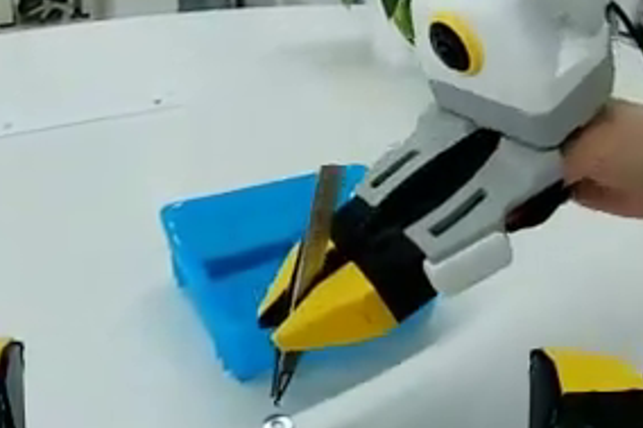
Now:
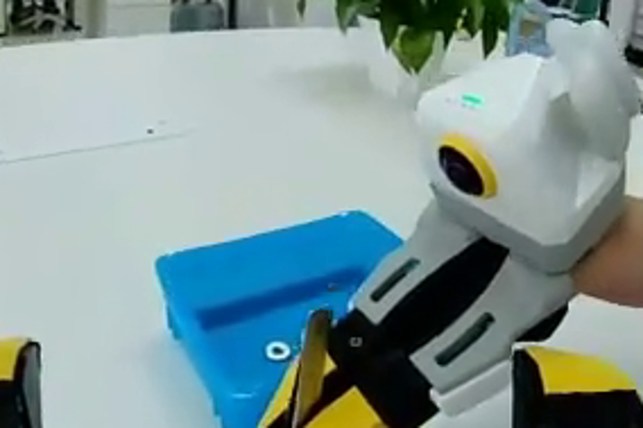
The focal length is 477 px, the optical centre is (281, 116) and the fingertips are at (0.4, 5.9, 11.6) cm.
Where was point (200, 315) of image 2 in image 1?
[206, 264]
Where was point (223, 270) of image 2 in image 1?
[228, 220]
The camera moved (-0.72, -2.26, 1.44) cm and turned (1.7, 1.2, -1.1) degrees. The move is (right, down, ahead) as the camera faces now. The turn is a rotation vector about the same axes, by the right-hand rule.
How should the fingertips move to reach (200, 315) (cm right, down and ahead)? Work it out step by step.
Match in image 1: (206, 264)
Lens distortion: too large to triangulate
Depth ~ 30.1 cm
Right of the camera ~ -5.5 cm
Down from the camera ~ 13.5 cm
From the fingertips = (right, down, depth) - fingertips = (-5.5, 13.5, 30.1) - (0.4, 5.9, 11.6) = (-5.9, 7.6, 18.5) cm
Between the fingers? no
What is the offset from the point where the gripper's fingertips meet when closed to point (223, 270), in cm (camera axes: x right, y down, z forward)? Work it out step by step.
Match in image 1: (228, 220)
Lens distortion: too large to triangulate
Depth ~ 30.6 cm
Right of the camera ~ -3.9 cm
Down from the camera ~ 10.3 cm
From the fingertips = (right, down, depth) - fingertips = (-3.9, 10.3, 30.6) - (0.4, 5.9, 11.6) = (-4.3, 4.4, 19.0) cm
Between the fingers? no
